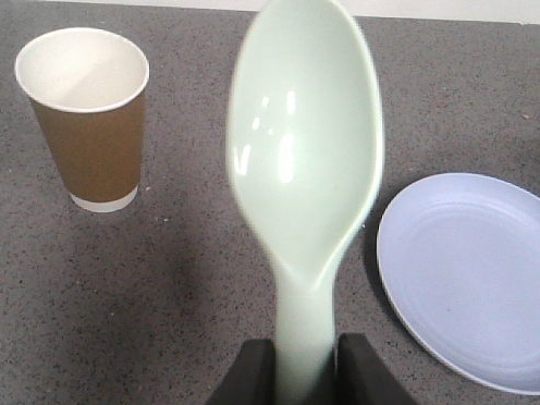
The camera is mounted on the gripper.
What's your best estimate of how long the cup at (86, 115) is?
1) 13 centimeters
2) 49 centimeters
3) 7 centimeters
4) 25 centimeters
1) 13 centimeters

What does the cup at (86, 115) measure across?
1) 14 centimeters
2) 8 centimeters
2) 8 centimeters

I'm wondering how far the cup at (86, 115) is from the plate at (495, 283).
1) 18 centimeters
2) 37 centimeters
2) 37 centimeters

What's the camera's distance to the mint-white spoon at (303, 164)?
1) 6 centimeters
2) 13 centimeters
3) 9 centimeters
2) 13 centimeters

